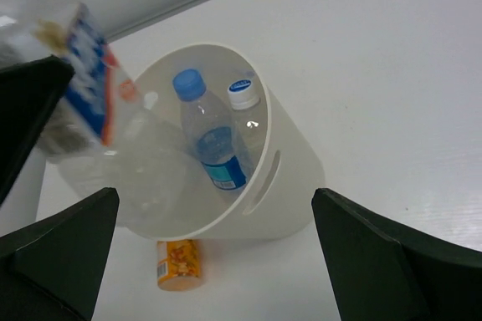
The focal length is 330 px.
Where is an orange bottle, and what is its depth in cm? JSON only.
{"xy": [179, 261], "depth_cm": 47.3}
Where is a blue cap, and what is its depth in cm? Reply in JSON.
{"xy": [189, 84], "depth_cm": 34.3}
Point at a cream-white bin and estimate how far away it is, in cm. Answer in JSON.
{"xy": [273, 206], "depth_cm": 31.3}
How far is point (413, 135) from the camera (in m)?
0.420
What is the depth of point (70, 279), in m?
0.103
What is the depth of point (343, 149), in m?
0.461
